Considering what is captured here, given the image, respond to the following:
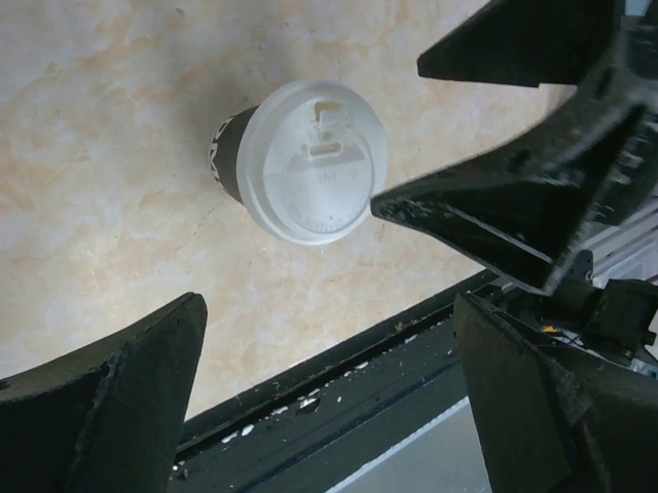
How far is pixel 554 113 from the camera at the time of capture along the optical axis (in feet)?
0.41

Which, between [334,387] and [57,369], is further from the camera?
[334,387]

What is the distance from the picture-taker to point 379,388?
1.514ft

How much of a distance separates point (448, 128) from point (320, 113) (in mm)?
249

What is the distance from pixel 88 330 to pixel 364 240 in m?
0.23

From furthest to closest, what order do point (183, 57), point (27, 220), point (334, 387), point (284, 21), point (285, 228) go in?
point (334, 387)
point (284, 21)
point (183, 57)
point (27, 220)
point (285, 228)

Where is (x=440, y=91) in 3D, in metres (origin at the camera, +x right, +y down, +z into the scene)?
(0.106, -0.147, 0.420)

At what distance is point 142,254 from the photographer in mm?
312

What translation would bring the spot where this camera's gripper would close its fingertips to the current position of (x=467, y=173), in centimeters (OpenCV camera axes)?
(4.8, -4.5, 0.4)

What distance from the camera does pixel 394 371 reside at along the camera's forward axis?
1.533 feet

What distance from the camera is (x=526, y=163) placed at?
0.13 meters

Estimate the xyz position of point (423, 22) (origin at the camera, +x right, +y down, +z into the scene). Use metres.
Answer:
(0.084, -0.200, 0.393)

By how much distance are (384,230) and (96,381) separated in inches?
14.00

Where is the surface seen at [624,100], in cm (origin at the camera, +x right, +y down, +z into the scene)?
(6.4, -3.2, 9.6)

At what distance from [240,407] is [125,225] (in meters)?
0.18

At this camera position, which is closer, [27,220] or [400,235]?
[27,220]

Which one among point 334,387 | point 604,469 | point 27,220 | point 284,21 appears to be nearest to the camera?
point 604,469

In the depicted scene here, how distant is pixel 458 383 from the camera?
0.52 meters

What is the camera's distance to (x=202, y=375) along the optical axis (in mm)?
356

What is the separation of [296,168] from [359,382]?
0.28m

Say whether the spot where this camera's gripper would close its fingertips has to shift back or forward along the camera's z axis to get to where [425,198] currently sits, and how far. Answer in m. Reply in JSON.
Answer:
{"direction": "forward", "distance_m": 0.028}

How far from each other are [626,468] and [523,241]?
0.361 ft

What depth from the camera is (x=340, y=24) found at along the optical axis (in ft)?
1.16

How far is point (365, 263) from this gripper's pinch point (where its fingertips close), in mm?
272

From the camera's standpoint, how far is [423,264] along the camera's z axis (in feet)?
1.51

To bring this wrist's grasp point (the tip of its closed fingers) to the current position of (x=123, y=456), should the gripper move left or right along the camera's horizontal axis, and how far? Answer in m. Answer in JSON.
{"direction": "left", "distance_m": 0.042}
